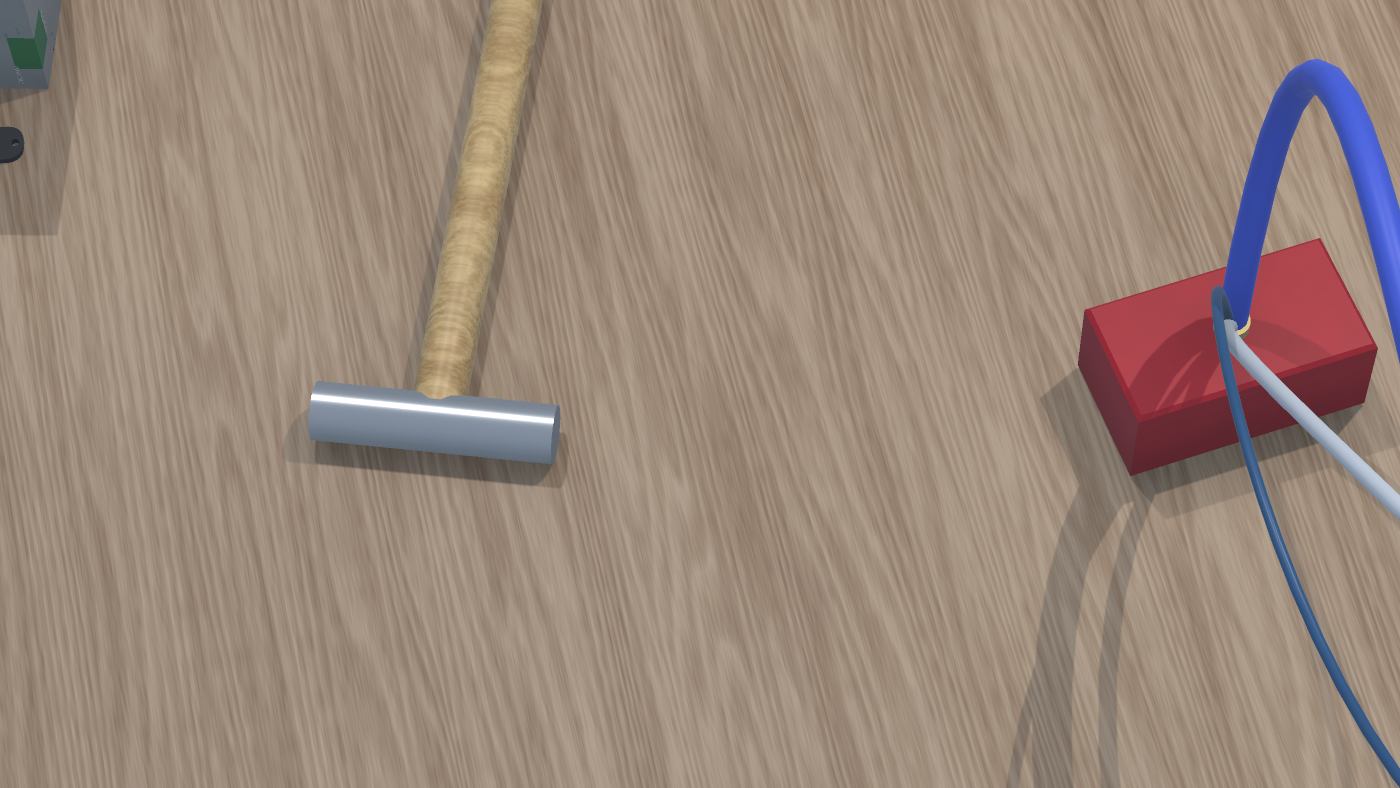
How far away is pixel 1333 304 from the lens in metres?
1.65

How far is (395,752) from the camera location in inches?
62.90

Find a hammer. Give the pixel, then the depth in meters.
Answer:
[460,291], 1.692 meters

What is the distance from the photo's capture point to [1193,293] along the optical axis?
1.65 metres

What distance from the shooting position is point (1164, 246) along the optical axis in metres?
1.73

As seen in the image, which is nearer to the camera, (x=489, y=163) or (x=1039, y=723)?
(x=1039, y=723)

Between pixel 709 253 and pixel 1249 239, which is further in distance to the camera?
pixel 709 253

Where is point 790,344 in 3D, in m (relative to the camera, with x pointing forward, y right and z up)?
(1.703, 0.042, 0.023)

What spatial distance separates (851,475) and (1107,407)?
0.390 feet

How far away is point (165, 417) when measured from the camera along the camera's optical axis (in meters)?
1.69

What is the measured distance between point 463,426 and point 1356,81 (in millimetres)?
466

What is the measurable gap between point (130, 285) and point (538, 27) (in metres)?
0.24

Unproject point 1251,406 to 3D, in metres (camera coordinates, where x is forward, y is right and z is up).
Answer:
(1.644, 0.245, -0.006)

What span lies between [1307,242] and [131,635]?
0.55 m

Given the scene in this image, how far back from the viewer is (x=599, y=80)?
178.4cm

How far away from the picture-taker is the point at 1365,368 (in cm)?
165.0

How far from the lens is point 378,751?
5.243 feet
